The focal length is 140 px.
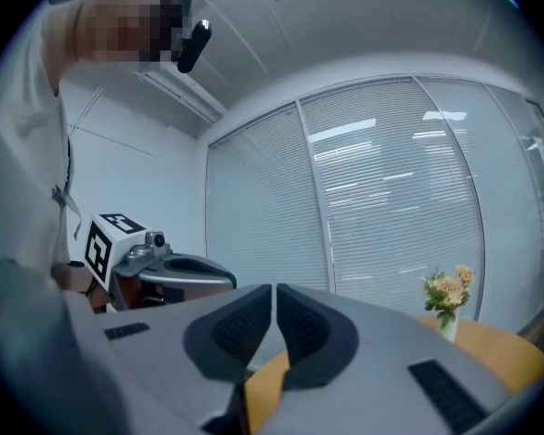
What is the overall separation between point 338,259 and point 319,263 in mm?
110

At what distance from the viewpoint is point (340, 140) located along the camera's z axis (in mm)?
802

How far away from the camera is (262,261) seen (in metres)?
0.938

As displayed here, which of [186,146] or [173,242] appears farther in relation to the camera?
[186,146]

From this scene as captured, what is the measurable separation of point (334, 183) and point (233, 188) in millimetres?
776

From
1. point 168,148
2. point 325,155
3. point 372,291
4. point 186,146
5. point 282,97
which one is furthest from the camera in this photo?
point 186,146

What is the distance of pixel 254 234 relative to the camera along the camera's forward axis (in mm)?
988

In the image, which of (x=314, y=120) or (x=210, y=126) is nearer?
(x=314, y=120)

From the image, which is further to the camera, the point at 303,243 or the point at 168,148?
the point at 168,148

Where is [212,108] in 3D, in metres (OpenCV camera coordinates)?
(-0.654, -1.201, 1.216)

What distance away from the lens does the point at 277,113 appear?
1027mm

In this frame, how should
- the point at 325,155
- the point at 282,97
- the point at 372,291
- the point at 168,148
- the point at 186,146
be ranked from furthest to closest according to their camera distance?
the point at 186,146
the point at 168,148
the point at 282,97
the point at 325,155
the point at 372,291

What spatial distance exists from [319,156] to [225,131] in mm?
975

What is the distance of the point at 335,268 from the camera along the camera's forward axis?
0.750 m

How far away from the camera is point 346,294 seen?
0.697 metres

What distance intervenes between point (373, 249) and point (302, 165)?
2.221 feet

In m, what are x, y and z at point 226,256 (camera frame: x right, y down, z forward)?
(-0.365, 0.314, 1.075)

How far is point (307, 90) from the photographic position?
896 mm

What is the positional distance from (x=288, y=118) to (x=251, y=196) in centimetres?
70.8

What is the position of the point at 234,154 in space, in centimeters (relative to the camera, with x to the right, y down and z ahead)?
(-34.1, -56.6, 116.8)

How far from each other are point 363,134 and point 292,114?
0.573 m

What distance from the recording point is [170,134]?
115.3 centimetres

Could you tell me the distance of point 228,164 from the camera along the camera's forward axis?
3.874 ft
